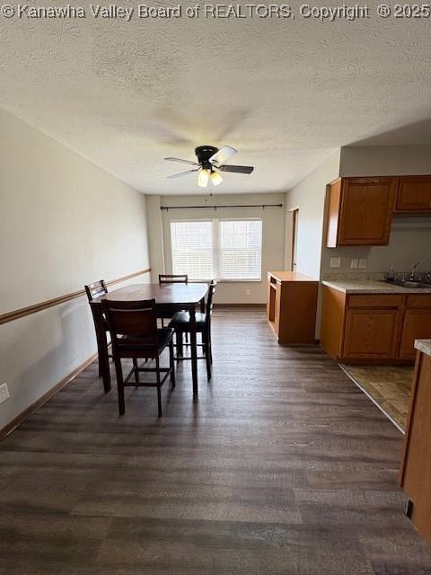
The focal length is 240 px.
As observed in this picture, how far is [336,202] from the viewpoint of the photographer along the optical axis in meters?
2.86

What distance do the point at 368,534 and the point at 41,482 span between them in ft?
6.05

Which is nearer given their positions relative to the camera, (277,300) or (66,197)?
(66,197)

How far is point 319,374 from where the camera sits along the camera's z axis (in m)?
2.64

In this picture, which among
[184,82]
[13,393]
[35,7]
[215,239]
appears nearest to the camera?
[35,7]

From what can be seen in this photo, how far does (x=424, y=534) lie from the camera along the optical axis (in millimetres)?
1162

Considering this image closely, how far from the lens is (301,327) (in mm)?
3432

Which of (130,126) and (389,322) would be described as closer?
(130,126)

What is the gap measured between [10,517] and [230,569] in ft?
3.89

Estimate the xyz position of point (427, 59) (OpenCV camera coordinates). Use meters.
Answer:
(1.22, -1.30, 1.38)

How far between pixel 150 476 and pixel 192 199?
4738 millimetres

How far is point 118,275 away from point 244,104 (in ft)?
9.58

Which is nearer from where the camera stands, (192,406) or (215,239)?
(192,406)

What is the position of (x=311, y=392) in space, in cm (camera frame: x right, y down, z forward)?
(93, 101, 233)

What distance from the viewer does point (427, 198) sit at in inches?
107

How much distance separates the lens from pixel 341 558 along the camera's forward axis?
1.10m

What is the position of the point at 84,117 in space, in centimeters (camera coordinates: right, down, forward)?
(-107, -140, 198)

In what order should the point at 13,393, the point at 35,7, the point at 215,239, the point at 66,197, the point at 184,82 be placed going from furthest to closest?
1. the point at 215,239
2. the point at 66,197
3. the point at 13,393
4. the point at 184,82
5. the point at 35,7

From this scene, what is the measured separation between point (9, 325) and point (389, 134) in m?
3.85

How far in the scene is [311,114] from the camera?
6.48ft

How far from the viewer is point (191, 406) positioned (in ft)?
7.10

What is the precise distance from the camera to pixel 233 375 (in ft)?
8.72

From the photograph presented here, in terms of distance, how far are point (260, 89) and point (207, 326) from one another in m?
2.05
